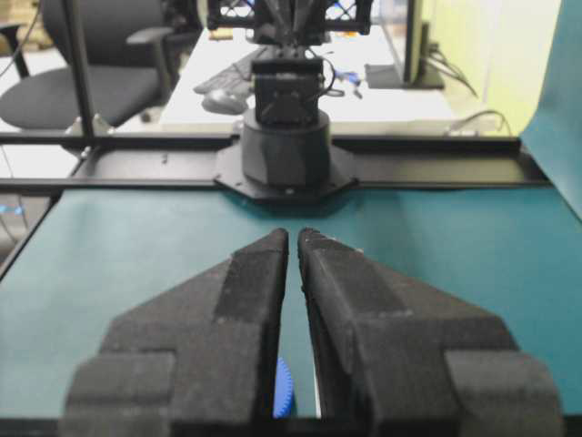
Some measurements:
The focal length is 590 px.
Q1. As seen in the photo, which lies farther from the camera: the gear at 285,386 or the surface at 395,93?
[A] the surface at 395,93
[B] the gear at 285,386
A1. [A]

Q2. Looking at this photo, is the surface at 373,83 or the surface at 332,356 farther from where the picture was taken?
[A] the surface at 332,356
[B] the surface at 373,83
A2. [B]

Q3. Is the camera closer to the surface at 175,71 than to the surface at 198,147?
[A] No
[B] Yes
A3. [A]

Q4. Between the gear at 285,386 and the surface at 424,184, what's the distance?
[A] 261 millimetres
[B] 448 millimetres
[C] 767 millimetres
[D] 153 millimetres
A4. [B]

